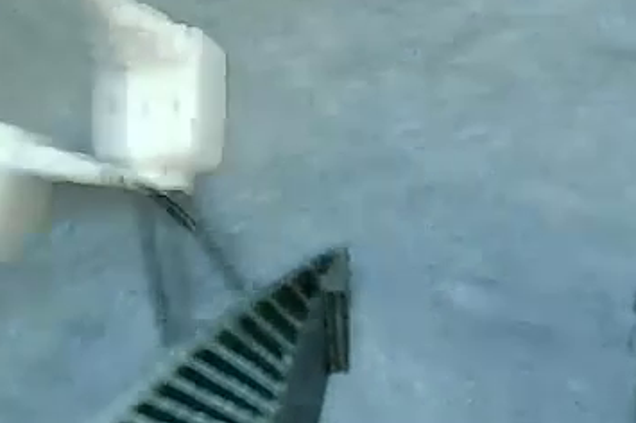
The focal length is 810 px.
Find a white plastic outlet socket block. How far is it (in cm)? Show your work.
Pixel: (158, 79)
Edges: (150, 8), (168, 188)
Size in pixels = sqrt((168 - 150)^2 + (188 - 8)^2) = 181 px
Physical size ≈ 6.4 cm
Distance = focal length * physical size / size in pixels = 810 * 6.4 / 181 = 28.6 cm
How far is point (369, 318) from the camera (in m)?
0.249
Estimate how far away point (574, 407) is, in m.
0.223
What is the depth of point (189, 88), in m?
0.277
